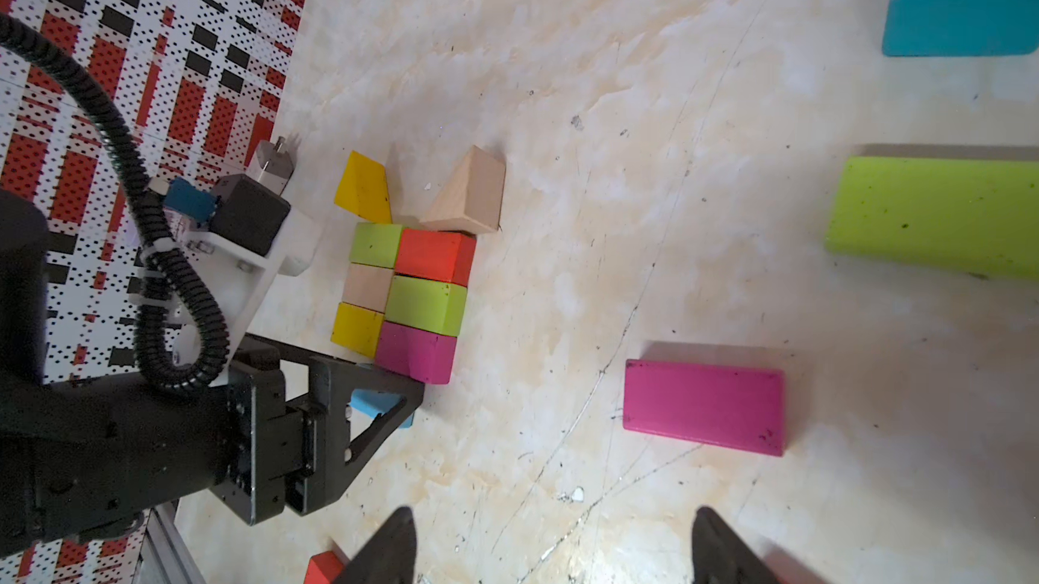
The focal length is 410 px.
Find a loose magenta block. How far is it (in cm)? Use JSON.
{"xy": [702, 408], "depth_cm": 15.6}
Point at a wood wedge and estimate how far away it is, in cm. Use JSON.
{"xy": [468, 192], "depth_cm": 23.2}
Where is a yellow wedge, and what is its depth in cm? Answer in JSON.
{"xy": [363, 188], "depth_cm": 30.7}
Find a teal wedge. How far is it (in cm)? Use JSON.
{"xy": [972, 2], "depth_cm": 12.3}
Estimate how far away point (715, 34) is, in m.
0.193
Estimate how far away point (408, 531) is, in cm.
9.2
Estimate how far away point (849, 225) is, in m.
0.140
